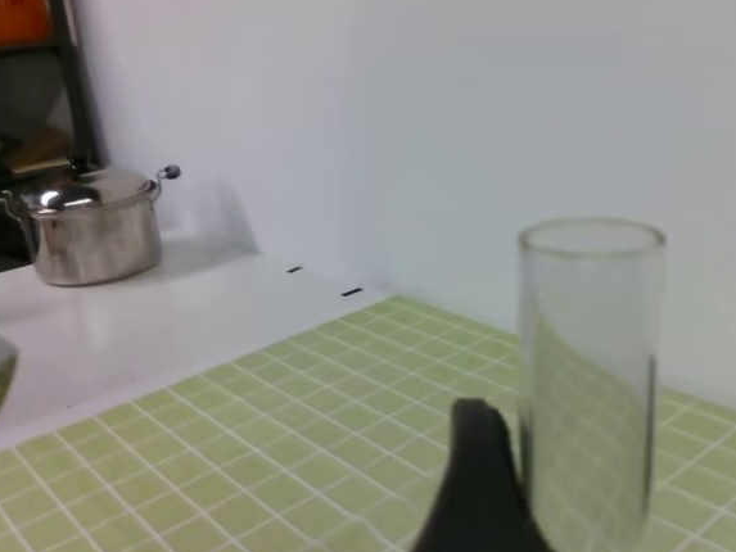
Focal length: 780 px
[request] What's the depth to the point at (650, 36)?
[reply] I'd say 0.680 m.
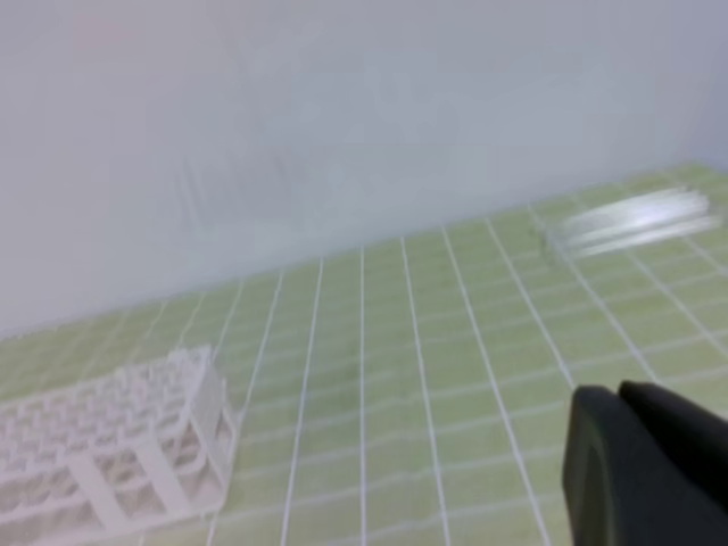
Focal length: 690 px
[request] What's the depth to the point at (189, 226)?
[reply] I'd say 0.792 m.
